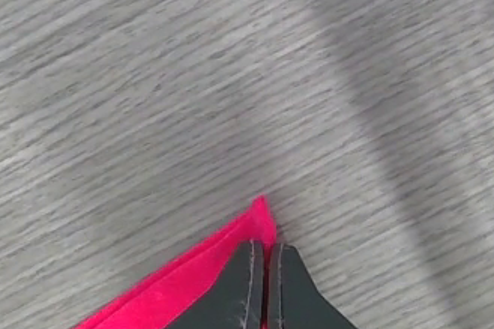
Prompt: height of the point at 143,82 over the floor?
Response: about 0.0 cm

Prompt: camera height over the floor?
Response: about 15.2 cm

